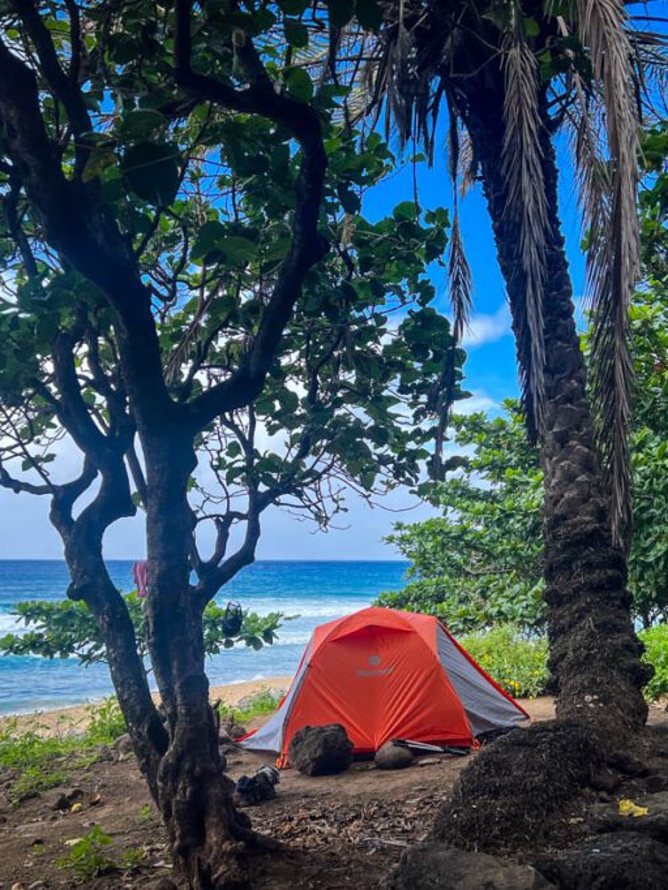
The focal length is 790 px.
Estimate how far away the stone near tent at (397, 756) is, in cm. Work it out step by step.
Edges: (374, 756), (414, 756)
Physical span ≈ 34.6 cm
Span in pixels = 414 - 374 = 40 px
Depth = focal length × physical span / span in pixels = 790 × 34.6 / 40 = 683.4 cm
